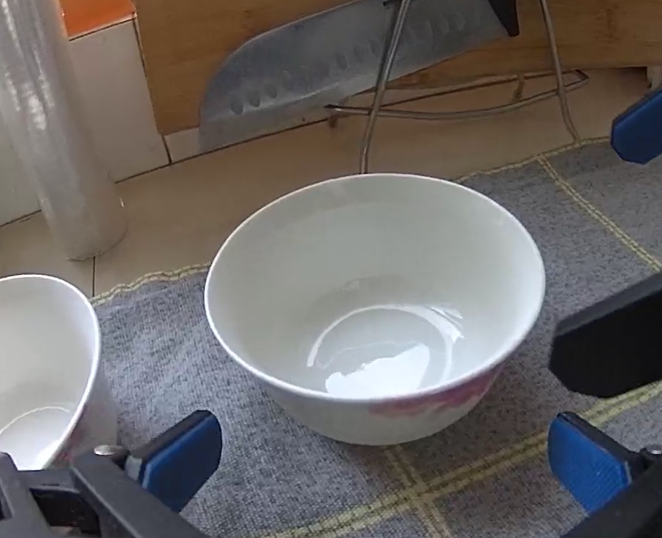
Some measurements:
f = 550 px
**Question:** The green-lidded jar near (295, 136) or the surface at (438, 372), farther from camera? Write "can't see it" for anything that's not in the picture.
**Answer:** can't see it

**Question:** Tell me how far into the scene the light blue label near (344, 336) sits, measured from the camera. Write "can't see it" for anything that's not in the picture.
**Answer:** can't see it

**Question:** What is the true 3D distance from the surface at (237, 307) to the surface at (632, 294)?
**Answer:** 13.2 cm

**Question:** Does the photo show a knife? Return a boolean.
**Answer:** true

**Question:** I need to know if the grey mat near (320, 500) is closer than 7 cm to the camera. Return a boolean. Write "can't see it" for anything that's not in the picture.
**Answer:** false

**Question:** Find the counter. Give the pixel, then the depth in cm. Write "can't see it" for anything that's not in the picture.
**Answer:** (218, 171), 34.9 cm

